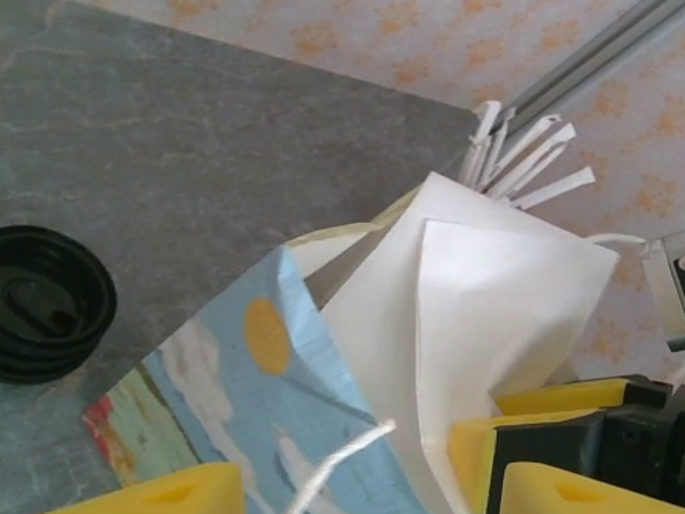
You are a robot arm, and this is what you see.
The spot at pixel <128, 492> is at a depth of 7.9cm.
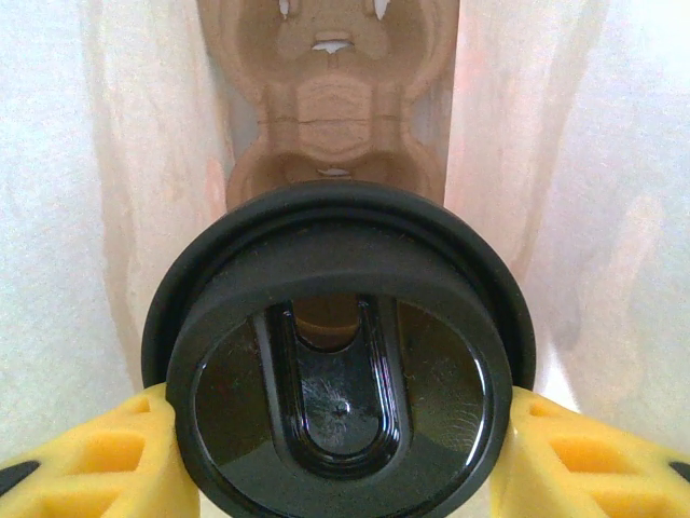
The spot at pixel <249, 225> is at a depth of 8.3cm.
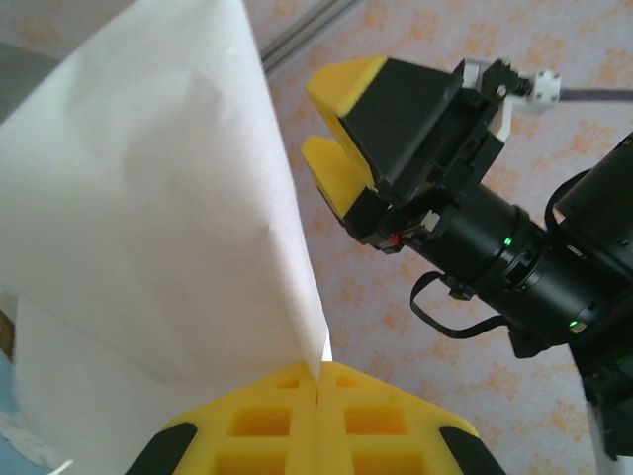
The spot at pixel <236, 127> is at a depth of 9.1cm.
